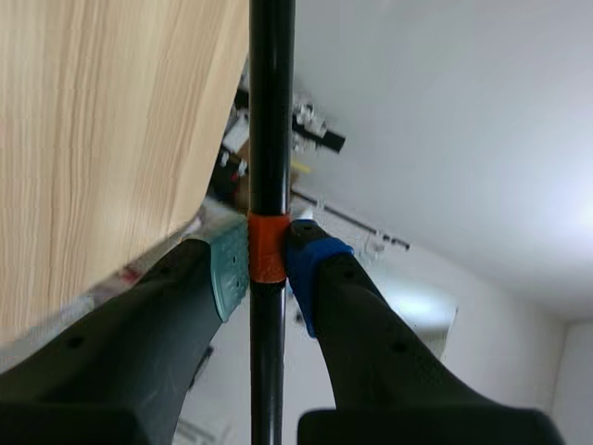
(1) Depth of pixel (x=256, y=370) from the viewer? Answer in a sentence.
Solution: Looking through the camera, pixel (x=256, y=370) is about 0.4 ft away.
(2) From the camera's viewpoint, is pixel (x=533, y=278) closer in than pixel (x=561, y=242)?
Solution: no
(3) If I'm looking through this camera, how far away is pixel (x=549, y=351)? Answer in a sentence.
Solution: Looking through the camera, pixel (x=549, y=351) is about 7.4 ft away.
